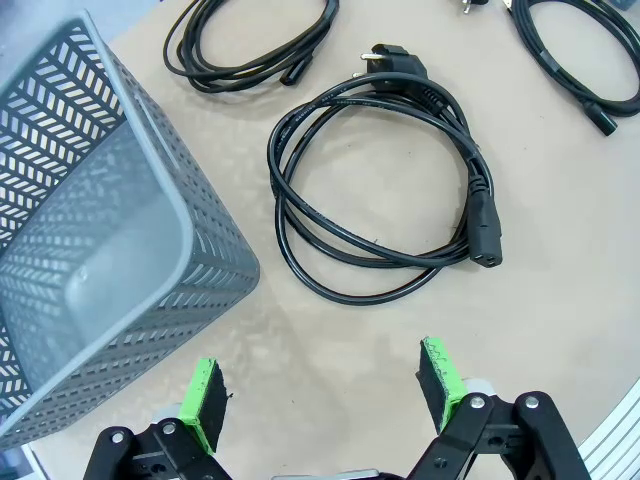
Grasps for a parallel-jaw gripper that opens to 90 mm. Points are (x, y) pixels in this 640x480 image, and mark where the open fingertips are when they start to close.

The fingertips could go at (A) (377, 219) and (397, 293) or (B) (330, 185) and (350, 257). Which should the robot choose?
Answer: A

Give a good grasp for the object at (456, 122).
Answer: [[448, 176], [501, 185]]

